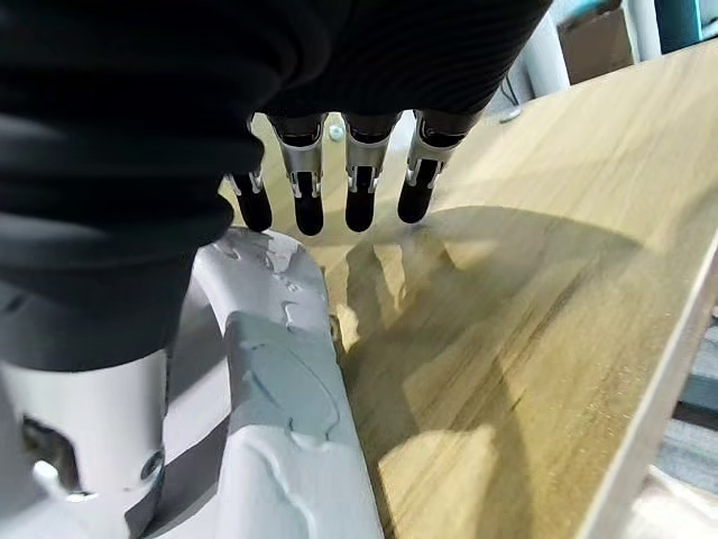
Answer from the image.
In this image, which is closer: the spot at (285, 153) or the spot at (112, 454)? -> Of the spot at (285, 153) and the spot at (112, 454), nearest the camera position is the spot at (112, 454).
Camera distance of the spot at (395, 39) (inches)? -> The z-distance from the camera to the spot at (395, 39) is 2.4 in.
In the actual world, the spot at (235, 422) is how far from the spot at (431, 75) (inches)? -> Measured point to point, the spot at (235, 422) and the spot at (431, 75) are 3.1 in apart.
Depth reading at the spot at (235, 422) (inches)? -> From where the picture was taken, the spot at (235, 422) is about 2.8 in away.
Tell me the distance from the viewpoint to the spot at (610, 442). (Unit: inches) -> Measured from the camera, the spot at (610, 442) is 2.6 in away.
Would you say the spot at (645, 485) lies more than 2 in from where the camera is? (Y/N) -> Y
Report the depth value at the spot at (431, 75). (Unit: inches) -> Seen from the camera, the spot at (431, 75) lies at a depth of 2.8 in.
